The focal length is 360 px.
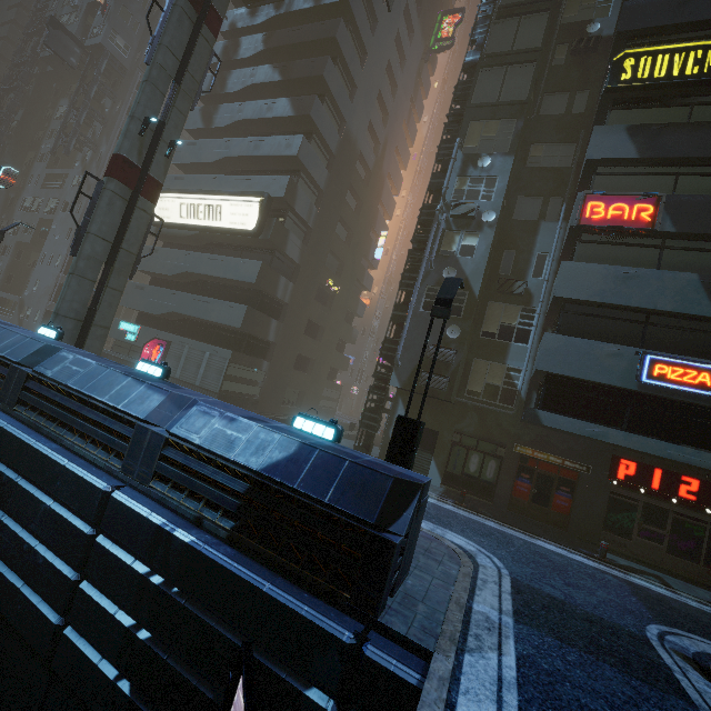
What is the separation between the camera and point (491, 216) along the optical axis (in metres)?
17.1

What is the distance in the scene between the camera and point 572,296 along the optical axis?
45.1 feet

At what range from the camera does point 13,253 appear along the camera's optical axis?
40.6 metres

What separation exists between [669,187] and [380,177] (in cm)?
2563

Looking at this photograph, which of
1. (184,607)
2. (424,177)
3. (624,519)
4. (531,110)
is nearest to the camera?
(184,607)

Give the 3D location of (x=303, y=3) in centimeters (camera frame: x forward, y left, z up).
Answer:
(2617, 380, 2589)

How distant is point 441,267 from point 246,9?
29157mm

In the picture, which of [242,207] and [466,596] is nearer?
[466,596]

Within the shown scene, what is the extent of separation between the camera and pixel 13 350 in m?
11.3

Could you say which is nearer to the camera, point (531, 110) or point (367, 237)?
point (531, 110)

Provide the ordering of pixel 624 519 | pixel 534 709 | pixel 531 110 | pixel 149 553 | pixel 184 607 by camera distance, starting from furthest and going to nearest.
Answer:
pixel 531 110, pixel 624 519, pixel 149 553, pixel 184 607, pixel 534 709

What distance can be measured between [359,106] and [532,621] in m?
33.5

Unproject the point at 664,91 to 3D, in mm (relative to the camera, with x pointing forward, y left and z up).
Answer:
(14102, -12273, 10466)

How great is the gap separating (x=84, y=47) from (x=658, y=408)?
57.2 meters

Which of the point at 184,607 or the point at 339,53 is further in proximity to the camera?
the point at 339,53

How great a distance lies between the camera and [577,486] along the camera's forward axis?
1509cm

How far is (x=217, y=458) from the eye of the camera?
7.32m

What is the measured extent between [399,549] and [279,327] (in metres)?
21.5

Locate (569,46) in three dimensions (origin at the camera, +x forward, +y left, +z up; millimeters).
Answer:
(18969, -11411, 16509)

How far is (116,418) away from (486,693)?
9151mm

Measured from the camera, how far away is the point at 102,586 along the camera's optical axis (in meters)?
7.11

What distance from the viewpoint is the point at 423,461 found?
17562mm

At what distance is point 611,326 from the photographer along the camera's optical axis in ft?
43.9
